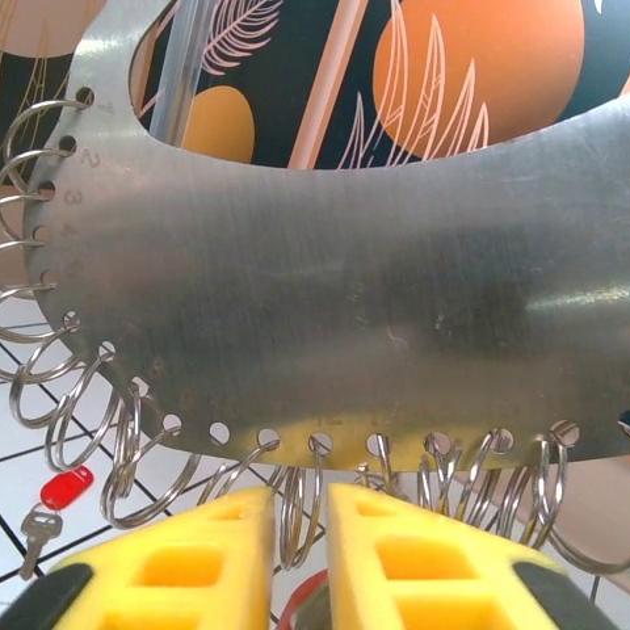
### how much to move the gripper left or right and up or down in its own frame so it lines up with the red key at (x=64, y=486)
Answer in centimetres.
17.1 centimetres left, then 20.9 centimetres down

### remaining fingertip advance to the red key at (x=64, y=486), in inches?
About 8.6 inches

